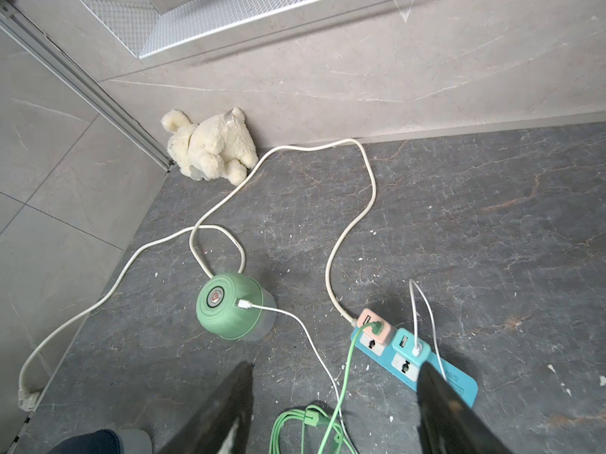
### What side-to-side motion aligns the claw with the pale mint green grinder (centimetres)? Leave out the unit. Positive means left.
13.9

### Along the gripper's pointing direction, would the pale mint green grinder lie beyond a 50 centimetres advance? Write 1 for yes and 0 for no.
0

